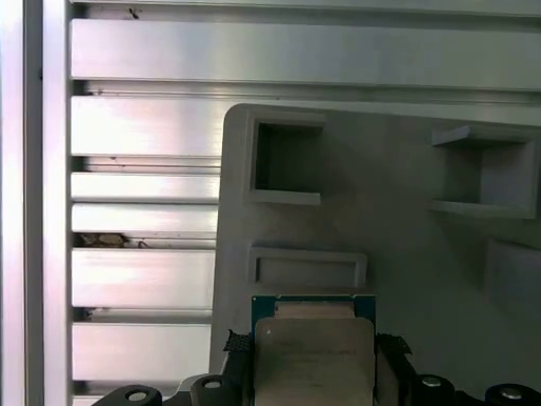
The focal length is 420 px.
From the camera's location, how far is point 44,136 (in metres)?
0.220

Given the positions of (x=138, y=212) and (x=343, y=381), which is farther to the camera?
(x=138, y=212)

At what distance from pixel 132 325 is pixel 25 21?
0.168m

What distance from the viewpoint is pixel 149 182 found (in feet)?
0.727

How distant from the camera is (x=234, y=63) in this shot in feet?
0.709

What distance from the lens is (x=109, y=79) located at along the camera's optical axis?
0.218 m

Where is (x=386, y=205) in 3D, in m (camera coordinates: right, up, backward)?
(0.060, -0.001, -0.213)

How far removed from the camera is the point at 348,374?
147mm

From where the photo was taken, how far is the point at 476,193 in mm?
212

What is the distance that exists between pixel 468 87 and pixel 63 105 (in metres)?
0.213

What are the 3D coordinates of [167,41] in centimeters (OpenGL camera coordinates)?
(-5.3, 8.4, -21.6)

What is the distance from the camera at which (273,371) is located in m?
0.147

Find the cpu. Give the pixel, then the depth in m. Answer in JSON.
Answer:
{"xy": [314, 380], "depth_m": 0.147}

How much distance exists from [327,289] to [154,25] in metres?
0.161

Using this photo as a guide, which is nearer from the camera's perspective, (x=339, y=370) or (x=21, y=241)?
(x=339, y=370)

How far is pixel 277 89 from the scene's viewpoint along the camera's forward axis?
8.56 inches

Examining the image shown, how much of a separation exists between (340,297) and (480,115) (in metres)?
0.133

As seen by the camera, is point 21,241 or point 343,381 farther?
point 21,241

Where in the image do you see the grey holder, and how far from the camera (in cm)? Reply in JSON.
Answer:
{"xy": [426, 264], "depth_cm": 21.5}
